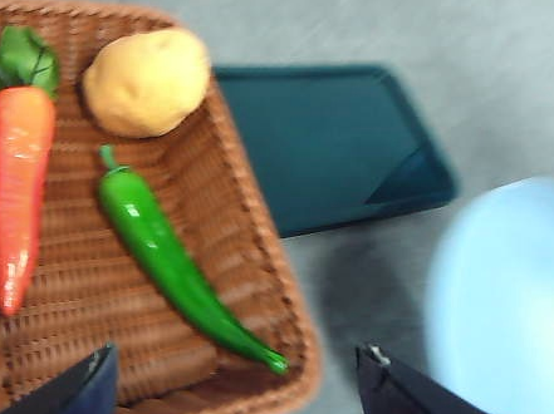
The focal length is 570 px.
(1) Current distance from fingertips to the pepper @ (127,200), in inches? No need to be exact. Digits only.
Solution: 10
